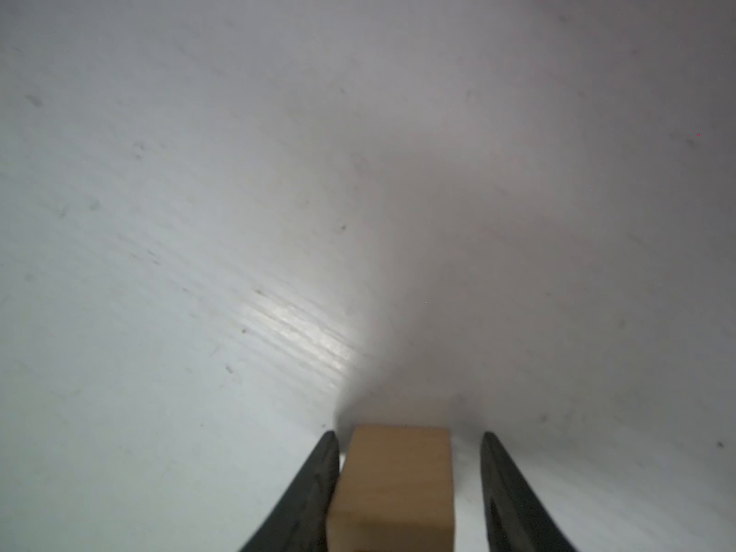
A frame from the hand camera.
Camera-to-wooden block located at <396, 488> range? -> Looks like 7.7 cm.
How far to the side of the end effector does the wooden block located at <396, 488> lie? -> It comes to 0.4 cm to the left.
